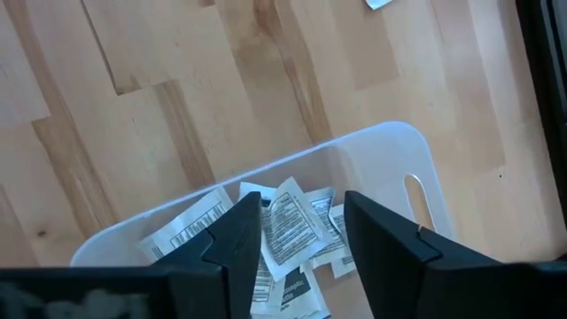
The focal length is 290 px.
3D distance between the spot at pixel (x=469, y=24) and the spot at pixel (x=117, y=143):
314 millimetres.
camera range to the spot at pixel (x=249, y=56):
221 millimetres.
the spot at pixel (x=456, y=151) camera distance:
265 millimetres.
